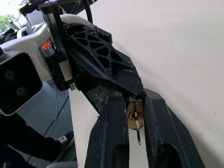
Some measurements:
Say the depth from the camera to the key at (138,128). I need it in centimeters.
9.3cm.
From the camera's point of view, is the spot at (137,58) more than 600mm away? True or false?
False.
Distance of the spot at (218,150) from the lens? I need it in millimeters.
137mm.
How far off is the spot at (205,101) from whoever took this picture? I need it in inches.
6.7in.
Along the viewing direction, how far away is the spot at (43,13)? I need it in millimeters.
114mm.
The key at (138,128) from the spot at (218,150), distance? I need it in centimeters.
9.5cm.
